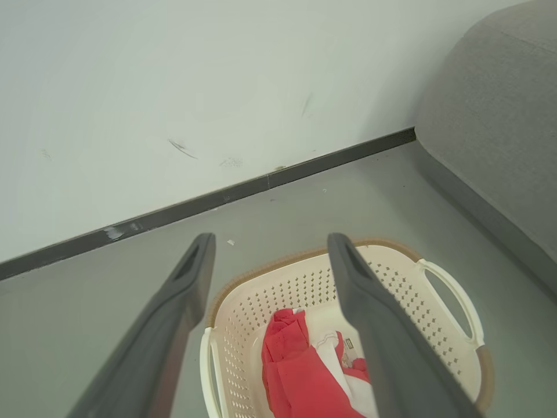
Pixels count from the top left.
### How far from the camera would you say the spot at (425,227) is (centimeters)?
56.6

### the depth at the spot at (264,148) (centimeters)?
58.6

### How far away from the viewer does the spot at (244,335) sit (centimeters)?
41.5

